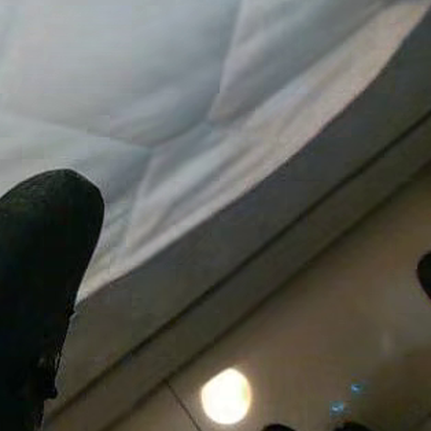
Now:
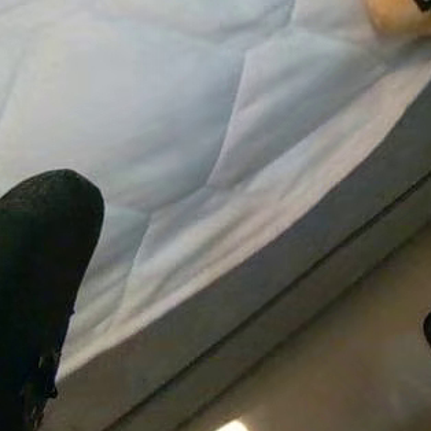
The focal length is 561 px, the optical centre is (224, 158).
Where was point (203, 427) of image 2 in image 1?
[205, 368]
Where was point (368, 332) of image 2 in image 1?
[363, 276]
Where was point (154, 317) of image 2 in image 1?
[157, 248]
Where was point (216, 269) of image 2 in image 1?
[216, 202]
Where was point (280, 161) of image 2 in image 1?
[278, 96]
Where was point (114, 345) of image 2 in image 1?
[120, 275]
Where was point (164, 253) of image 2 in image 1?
[165, 186]
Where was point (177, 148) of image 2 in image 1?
[177, 83]
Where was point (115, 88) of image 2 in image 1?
[115, 24]
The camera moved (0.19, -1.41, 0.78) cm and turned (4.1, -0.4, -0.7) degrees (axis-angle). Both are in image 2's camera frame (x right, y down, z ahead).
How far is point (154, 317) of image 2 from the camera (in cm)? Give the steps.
Same point in image 1: (157, 248)
Lens distortion: small
Without the rotation = (157, 248) rotated by (-4.1, 0.4, 0.7) degrees = (159, 289)
Disparity in y = 289 - 317 = -28 px
Pixels from centre = 289 - 158 = 131 px
Depth = (focal length * move down - pixels from centre * move ahead) / disparity = (561 * (-1.41) - 131 * 0.78) / (-28) = (-791.01 - 102.18) / (-28) = -893.19 / (-28) = 31.9 cm
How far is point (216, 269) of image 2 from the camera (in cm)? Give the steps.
Same point in image 1: (216, 202)
Lens distortion: small
Without the rotation = (216, 202) rotated by (-4.1, 0.4, 0.7) degrees = (219, 243)
Disparity in y = 243 - 269 = -26 px
Pixels from centre = 243 - 158 = 85 px
Depth = (focal length * move down - pixels from centre * move ahead) / disparity = (561 * (-1.41) - 85 * 0.78) / (-26) = (-791.01 - 66.3) / (-26) = -857.31 / (-26) = 33.0 cm
